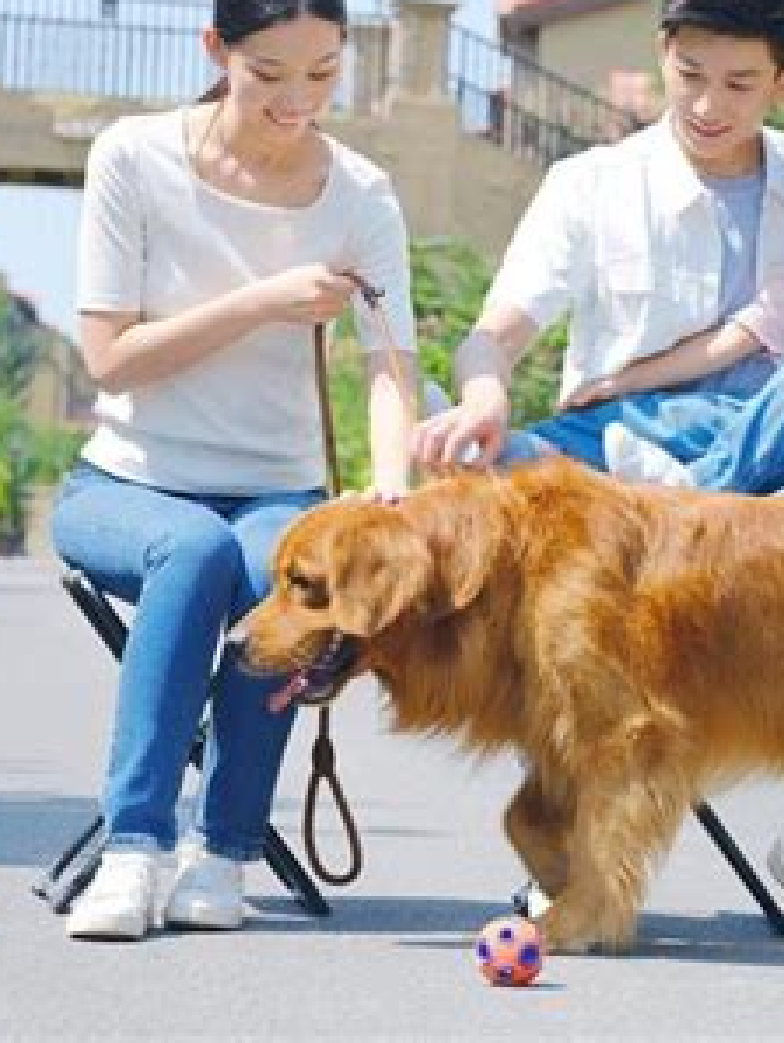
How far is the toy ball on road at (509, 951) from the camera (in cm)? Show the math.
Edge pixels: (509, 915), (509, 987)
Physical size ≈ 13.4 cm
Size in the image = 987 - 915 = 72 px
Focal length ≈ 3500 px
Depth = focal length × physical size / size in the image = 3500 × 13.4 / 72 = 651.4 cm
